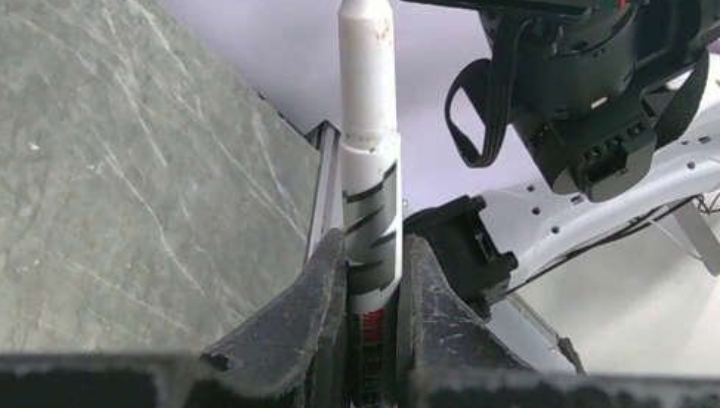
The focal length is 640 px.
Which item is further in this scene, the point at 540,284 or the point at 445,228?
the point at 540,284

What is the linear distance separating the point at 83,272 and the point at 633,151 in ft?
0.95

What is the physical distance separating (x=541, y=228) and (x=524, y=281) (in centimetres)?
4.3

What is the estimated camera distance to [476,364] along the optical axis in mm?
77

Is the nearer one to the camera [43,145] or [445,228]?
[43,145]

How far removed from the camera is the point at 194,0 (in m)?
0.65

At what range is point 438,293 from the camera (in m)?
0.10

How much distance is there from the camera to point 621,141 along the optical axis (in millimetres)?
259

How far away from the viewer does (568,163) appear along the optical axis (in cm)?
27.0

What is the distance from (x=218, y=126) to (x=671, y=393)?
0.55 meters

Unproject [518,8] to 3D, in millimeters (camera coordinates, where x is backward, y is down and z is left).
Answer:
(-143, -45, -37)

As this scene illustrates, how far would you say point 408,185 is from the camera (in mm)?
786

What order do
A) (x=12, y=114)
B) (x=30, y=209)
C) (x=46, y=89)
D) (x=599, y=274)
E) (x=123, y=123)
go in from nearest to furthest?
(x=30, y=209)
(x=12, y=114)
(x=46, y=89)
(x=123, y=123)
(x=599, y=274)

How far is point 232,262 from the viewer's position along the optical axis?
46.9 centimetres

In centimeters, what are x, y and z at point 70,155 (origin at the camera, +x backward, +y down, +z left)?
(-40.6, -3.0, 17.7)

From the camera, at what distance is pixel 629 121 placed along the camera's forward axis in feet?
0.84

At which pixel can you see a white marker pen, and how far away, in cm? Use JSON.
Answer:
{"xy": [367, 95], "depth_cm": 9.1}

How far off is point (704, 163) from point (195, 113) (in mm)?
394
